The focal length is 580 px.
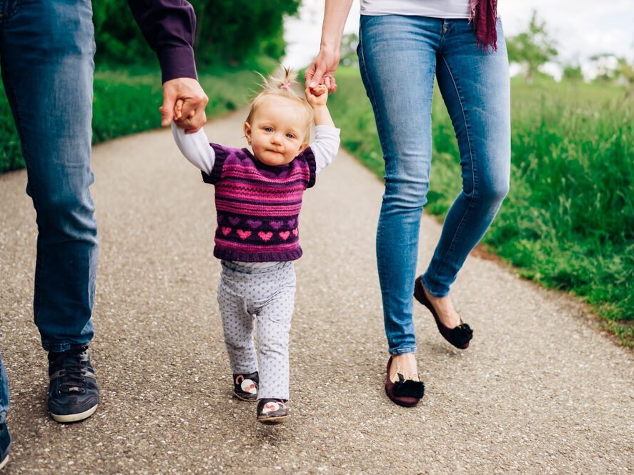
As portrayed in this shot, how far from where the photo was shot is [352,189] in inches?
280

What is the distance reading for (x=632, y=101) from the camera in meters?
5.75

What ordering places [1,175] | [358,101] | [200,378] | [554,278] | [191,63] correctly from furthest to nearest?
[358,101] > [1,175] > [554,278] > [200,378] > [191,63]

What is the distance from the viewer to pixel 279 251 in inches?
80.0

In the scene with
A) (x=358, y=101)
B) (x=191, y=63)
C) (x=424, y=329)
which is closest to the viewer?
(x=191, y=63)

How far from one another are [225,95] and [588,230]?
588 inches

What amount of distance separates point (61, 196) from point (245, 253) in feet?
2.03

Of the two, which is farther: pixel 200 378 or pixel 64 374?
pixel 200 378

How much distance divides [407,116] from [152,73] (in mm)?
17410

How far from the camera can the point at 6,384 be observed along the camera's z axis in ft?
5.78

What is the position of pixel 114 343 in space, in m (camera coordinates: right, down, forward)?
(-0.95, 0.50, 2.71)

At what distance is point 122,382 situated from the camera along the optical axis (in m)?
2.35

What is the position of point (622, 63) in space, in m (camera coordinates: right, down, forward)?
(26.55, -15.17, 50.11)

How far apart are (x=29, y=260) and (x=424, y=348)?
2.61 meters

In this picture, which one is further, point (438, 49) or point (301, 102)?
point (438, 49)

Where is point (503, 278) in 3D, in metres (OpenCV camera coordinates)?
(1.37, 0.30, 4.22)

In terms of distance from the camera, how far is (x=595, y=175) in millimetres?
4603

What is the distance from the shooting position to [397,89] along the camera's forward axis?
2.30m

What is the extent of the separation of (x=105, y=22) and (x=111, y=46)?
1004 mm

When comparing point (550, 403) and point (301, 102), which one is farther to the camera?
point (550, 403)

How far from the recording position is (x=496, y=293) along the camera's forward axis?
153 inches

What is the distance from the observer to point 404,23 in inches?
91.4

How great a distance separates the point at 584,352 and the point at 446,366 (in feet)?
2.79
